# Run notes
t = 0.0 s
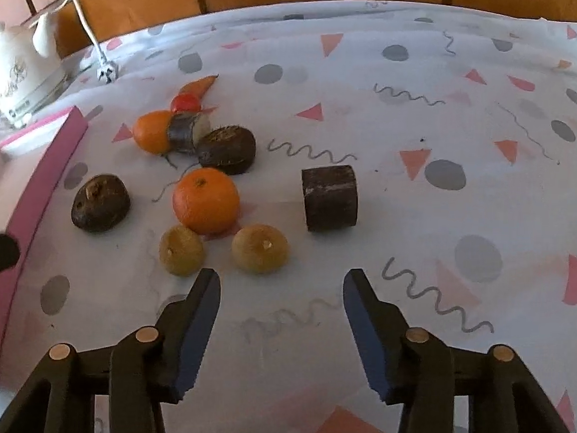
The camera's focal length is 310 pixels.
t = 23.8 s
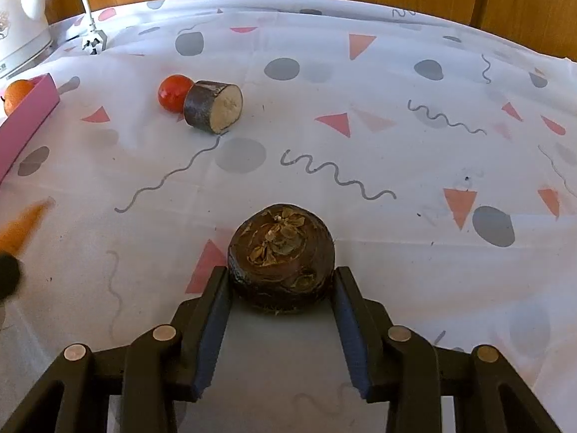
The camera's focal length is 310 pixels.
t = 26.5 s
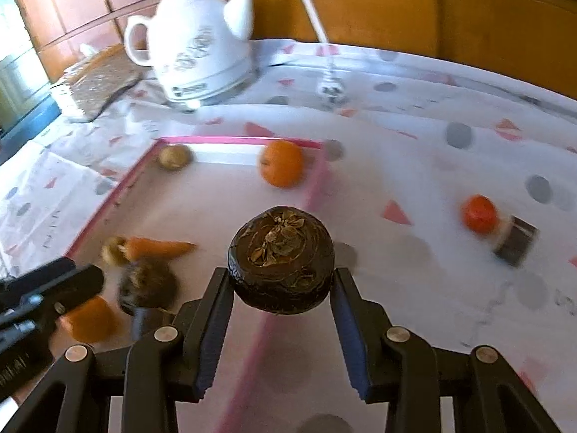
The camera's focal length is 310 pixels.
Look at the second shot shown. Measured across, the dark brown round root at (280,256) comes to 4.0cm.
